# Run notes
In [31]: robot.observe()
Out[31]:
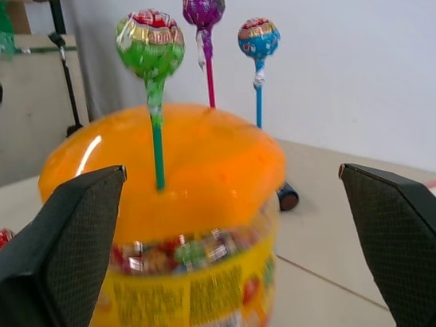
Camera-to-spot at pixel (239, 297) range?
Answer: about 16.7 centimeters
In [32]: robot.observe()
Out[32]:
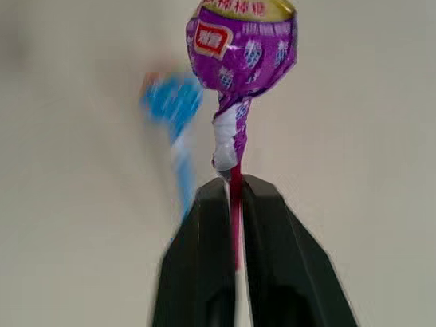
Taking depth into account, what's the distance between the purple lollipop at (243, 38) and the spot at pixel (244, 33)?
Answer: about 0.1 centimeters
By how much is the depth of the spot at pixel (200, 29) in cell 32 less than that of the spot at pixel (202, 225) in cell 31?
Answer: 6.3 centimeters
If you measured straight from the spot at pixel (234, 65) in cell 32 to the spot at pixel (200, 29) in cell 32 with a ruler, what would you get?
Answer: about 1.5 centimeters
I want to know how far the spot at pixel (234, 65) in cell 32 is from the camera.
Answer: about 8.6 centimeters
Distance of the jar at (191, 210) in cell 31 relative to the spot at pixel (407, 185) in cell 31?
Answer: about 9.6 centimeters
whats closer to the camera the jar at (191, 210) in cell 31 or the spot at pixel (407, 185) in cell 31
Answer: the spot at pixel (407, 185) in cell 31
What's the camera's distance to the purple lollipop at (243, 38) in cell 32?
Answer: about 8.4 centimeters
